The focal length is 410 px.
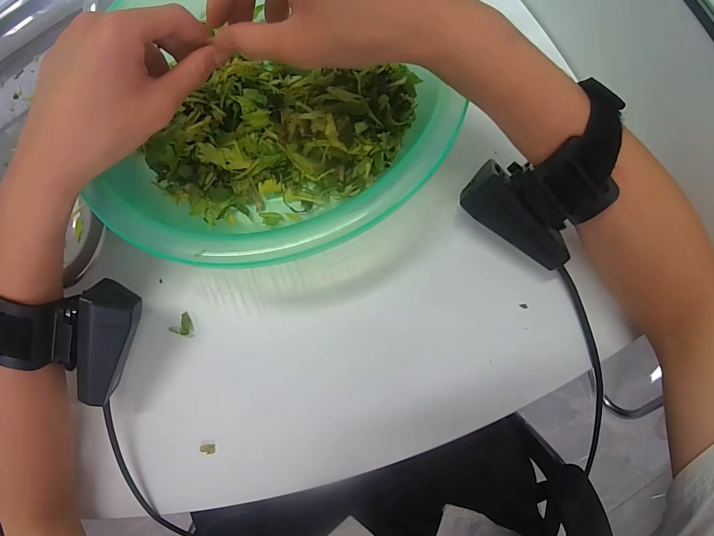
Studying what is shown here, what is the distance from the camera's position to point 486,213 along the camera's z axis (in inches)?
8.50

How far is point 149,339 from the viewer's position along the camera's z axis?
0.771ft

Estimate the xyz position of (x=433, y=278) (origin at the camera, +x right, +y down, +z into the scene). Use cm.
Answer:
(4.6, 0.6, 24.2)

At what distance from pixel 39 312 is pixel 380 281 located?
0.626ft

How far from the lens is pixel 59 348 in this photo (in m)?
0.171

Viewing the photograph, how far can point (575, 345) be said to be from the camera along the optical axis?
23.4 cm

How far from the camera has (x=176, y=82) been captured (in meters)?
0.174

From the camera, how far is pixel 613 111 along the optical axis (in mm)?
150

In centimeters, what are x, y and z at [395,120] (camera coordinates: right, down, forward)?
(2.3, -8.4, 22.2)

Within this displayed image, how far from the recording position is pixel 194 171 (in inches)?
9.13

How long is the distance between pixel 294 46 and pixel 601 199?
0.506 feet

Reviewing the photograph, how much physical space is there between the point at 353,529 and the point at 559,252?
0.336m

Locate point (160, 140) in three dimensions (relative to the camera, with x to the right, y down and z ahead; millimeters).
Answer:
(-118, -75, 215)

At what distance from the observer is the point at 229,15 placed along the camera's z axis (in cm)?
18.4

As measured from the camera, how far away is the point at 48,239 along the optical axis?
5.78 inches

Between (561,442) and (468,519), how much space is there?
684 millimetres

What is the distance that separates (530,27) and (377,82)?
16.4 cm

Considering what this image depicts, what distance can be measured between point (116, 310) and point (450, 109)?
19.2cm
